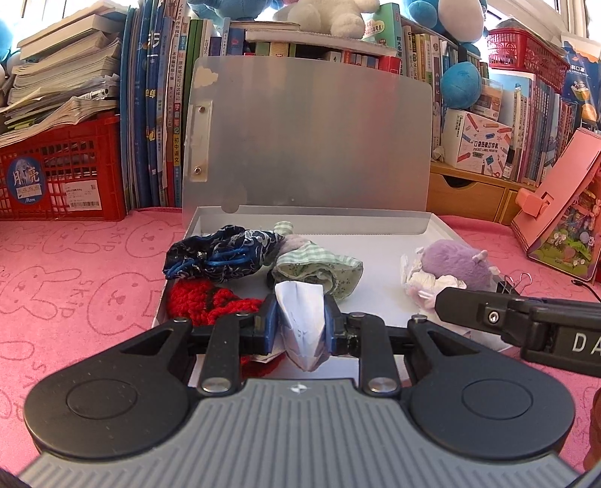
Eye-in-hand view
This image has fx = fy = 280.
Estimate, in the real 3D scene, the distance from the open box at pixel (443, 229) to pixel (486, 128).
(1) 7.4 centimeters
(2) 21.0 centimeters
(3) 12.4 centimeters
(2)
Find the distance between the open box at pixel (443, 229) and the camera.
(1) 50.9 centimeters
(2) 31.9 centimeters
(3) 81.1 centimeters
(4) 20.0 centimeters
(2)
Say how much deeper pixel (391, 29) sits than the folded white paper at pixel (301, 319).
(1) 18.8 centimeters
(2) 10.4 centimeters
(1)
How far is pixel (384, 261) from me, looking through this camera?
(1) 29.3 centimeters
(2) 41.9 centimeters
(1)
What's the range from the camera to pixel (434, 169)?
(1) 24.0 centimeters
(2) 38.2 centimeters
(2)
For the log: distance between pixel (434, 169) and pixel (346, 192)?
(1) 7.4 centimeters
(2) 15.6 centimeters
(3) 33.2 centimeters
(2)
Pixel (188, 400) is it farther from camera than pixel (486, 128)?
(1) No
(2) Yes
(1)
What's the depth of pixel (346, 192) in this frame?
(1) 19.3 centimeters
(2) 34.4 centimeters
(2)
